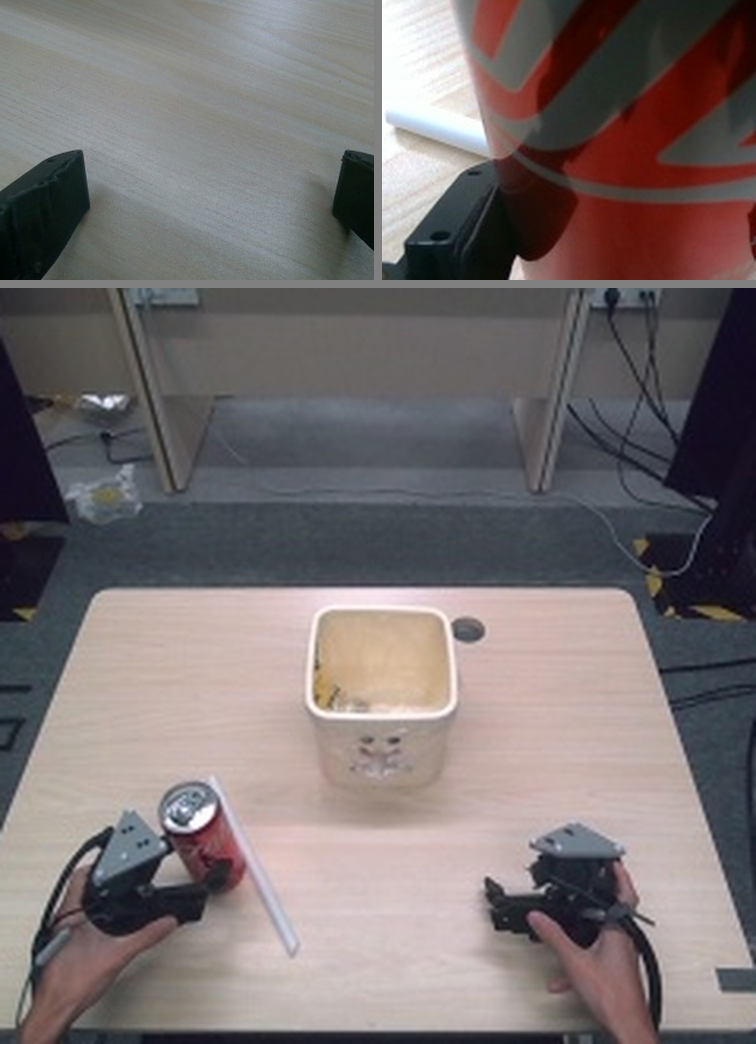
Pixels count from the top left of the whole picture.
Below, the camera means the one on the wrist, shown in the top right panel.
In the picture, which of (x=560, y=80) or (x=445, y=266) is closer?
(x=560, y=80)

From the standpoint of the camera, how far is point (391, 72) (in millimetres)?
213

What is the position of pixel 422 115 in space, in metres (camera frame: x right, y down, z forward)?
(-0.056, -0.009, 0.180)

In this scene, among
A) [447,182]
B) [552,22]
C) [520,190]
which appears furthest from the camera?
[447,182]

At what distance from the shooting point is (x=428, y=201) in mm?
165

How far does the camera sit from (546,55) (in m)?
0.045

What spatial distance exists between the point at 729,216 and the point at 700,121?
17mm

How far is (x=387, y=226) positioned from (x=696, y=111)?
142 millimetres

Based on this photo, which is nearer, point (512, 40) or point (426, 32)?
point (512, 40)

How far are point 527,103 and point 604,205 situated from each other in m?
0.016

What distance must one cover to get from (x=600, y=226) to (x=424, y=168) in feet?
0.426

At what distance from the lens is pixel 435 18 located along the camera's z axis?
0.785 ft

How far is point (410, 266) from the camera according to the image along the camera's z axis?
7.0cm

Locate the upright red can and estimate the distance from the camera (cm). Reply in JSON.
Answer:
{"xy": [664, 117], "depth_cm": 4.4}

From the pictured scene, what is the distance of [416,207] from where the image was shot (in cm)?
16.4

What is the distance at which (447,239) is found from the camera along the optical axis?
7.0 cm

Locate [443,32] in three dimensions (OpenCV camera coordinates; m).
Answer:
(-0.061, -0.053, 0.231)

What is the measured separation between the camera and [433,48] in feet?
0.730
